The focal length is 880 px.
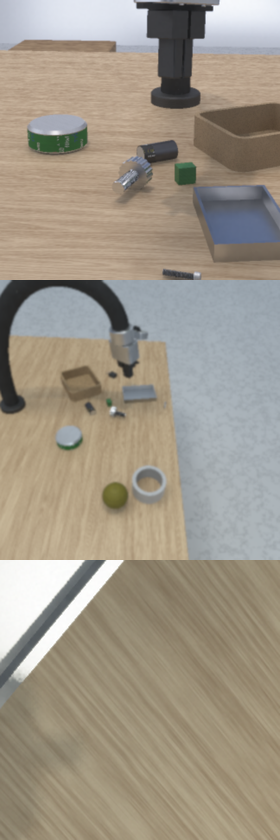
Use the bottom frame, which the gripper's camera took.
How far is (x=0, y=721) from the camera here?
0.833 feet

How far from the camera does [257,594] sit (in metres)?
0.263

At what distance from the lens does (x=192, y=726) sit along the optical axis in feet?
0.874

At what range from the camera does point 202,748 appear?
0.268 metres

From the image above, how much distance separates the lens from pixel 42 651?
0.233m
